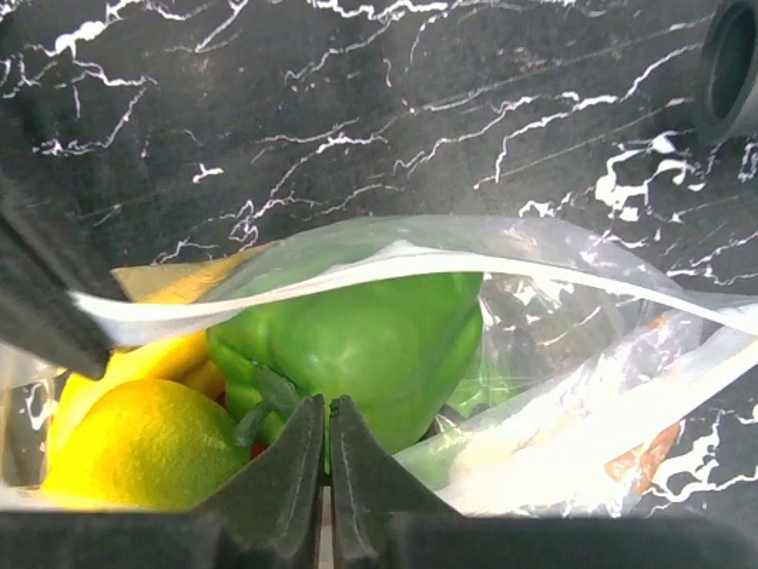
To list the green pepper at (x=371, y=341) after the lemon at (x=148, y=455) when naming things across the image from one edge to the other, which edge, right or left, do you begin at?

left

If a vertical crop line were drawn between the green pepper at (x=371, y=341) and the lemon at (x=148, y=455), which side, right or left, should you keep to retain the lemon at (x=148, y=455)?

left

